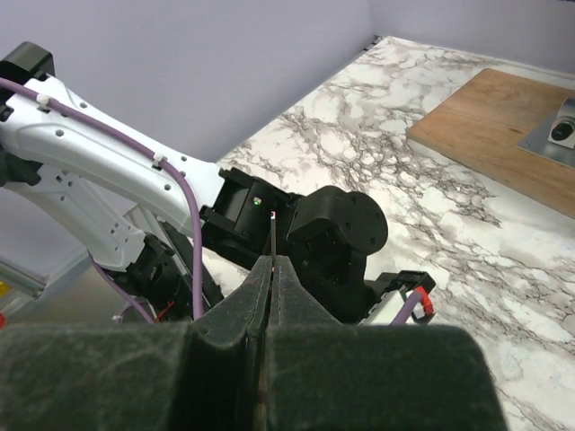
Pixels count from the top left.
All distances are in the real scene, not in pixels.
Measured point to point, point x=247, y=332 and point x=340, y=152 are 66.1cm apart.
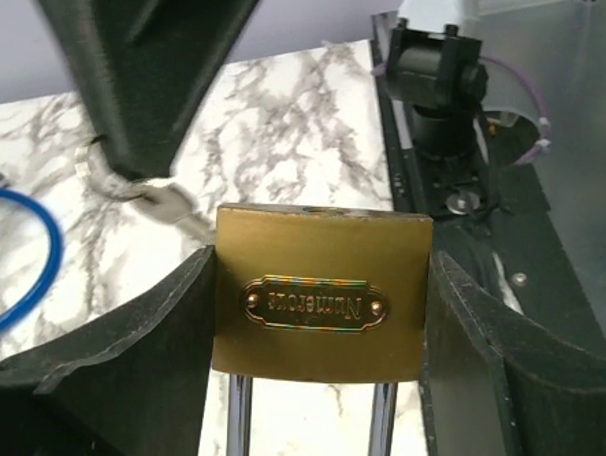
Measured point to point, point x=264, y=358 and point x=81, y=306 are 45.3cm apart.
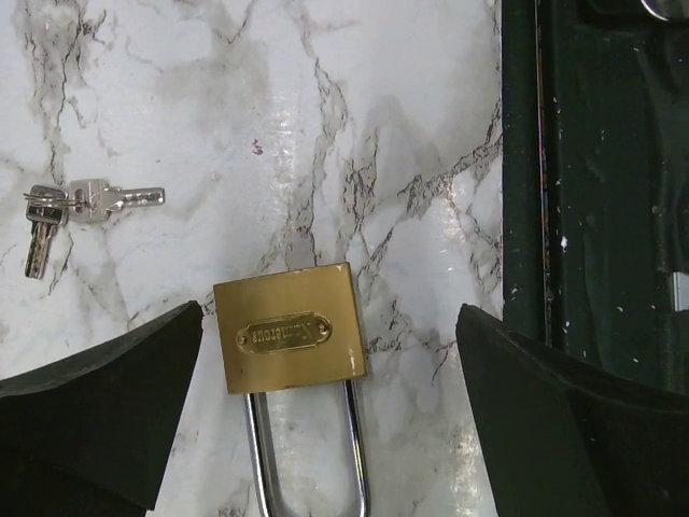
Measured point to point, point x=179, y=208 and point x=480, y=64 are 14.7cm apart.
